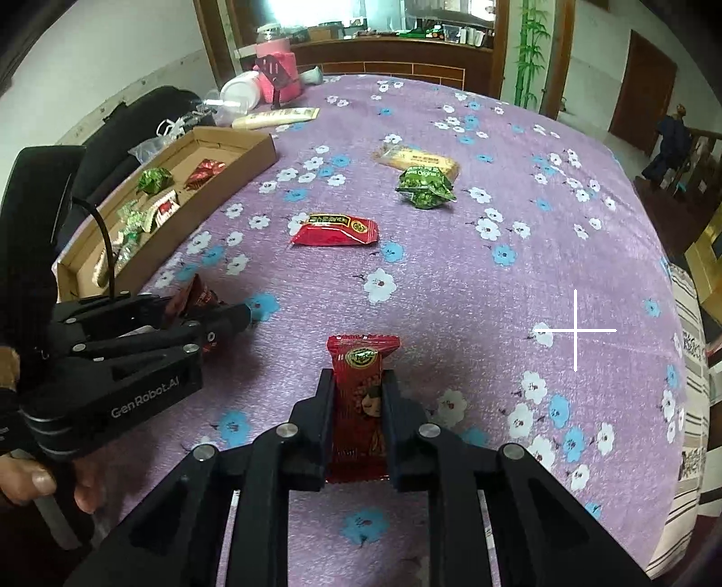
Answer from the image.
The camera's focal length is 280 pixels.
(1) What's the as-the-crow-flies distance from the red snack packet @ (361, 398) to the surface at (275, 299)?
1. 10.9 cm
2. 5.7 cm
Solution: 1
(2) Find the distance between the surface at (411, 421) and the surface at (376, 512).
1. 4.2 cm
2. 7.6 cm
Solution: 2
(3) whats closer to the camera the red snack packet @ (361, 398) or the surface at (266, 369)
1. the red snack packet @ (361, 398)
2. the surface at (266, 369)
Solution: 1
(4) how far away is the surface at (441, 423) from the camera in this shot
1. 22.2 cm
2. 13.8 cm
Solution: 2
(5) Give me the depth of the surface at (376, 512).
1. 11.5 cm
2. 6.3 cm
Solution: 1
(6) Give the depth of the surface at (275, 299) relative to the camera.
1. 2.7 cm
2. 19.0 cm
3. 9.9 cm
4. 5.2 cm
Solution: 2
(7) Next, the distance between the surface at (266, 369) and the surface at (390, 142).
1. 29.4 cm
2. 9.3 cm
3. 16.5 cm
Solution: 1
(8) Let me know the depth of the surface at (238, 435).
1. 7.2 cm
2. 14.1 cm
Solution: 2
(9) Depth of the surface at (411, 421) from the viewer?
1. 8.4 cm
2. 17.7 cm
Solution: 1
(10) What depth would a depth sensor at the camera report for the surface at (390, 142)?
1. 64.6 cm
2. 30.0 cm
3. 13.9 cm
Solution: 2
